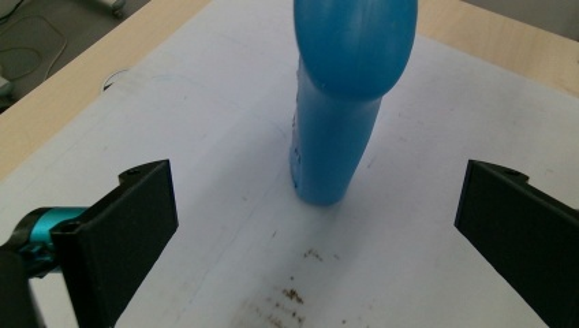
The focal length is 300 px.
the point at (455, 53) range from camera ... 12.7 inches
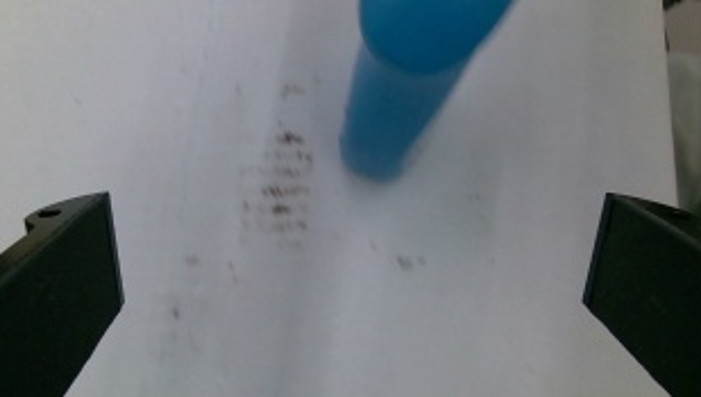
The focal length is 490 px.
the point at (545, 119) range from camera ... 12.7 inches
